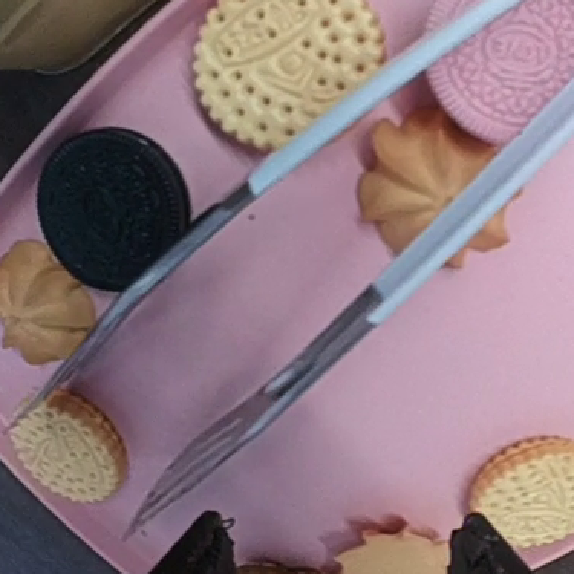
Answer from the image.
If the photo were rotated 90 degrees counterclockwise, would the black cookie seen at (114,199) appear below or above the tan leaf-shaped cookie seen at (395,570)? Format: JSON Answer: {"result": "below"}
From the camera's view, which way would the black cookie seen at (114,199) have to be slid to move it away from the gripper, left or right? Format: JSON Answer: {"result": "left"}
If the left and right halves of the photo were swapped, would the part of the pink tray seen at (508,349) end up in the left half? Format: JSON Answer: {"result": "yes"}
